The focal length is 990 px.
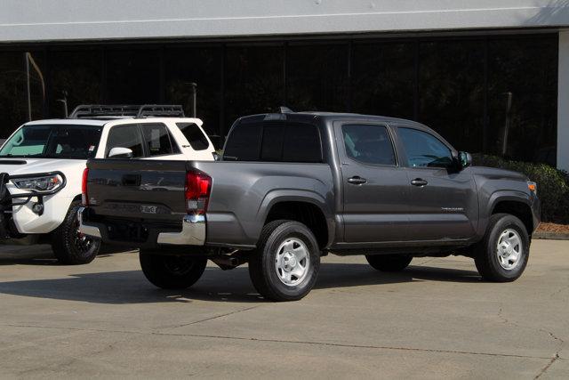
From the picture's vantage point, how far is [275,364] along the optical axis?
6.95 meters

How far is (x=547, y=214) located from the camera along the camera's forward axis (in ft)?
58.6

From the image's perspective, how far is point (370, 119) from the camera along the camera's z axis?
10.8 metres

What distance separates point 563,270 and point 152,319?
619cm

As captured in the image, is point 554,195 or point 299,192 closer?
point 299,192

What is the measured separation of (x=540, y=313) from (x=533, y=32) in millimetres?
11348

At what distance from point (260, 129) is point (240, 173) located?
1665mm

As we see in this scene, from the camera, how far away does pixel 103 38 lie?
21.4m

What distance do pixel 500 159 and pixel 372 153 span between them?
8.29 metres

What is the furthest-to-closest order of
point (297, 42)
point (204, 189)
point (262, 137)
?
point (297, 42) > point (262, 137) > point (204, 189)

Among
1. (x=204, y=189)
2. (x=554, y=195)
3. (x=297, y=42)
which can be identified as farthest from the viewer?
(x=297, y=42)

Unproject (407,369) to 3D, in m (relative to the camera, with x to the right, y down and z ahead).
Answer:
(0.85, 1.24, 6.82)

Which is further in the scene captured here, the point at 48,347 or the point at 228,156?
the point at 228,156

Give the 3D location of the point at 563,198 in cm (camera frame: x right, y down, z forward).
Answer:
(503, 16, 1788)

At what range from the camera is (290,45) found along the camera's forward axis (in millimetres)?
21281

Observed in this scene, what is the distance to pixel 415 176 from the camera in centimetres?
1087

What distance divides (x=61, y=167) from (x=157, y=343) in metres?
5.61

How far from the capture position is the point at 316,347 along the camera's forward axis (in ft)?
24.7

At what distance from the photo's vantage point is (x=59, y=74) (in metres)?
22.9

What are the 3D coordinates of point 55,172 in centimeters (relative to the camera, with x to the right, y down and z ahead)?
(-289, -22, 1252)

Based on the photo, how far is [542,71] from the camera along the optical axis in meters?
19.7

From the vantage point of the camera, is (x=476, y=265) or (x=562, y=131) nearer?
(x=476, y=265)

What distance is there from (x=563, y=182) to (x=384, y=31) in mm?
4593
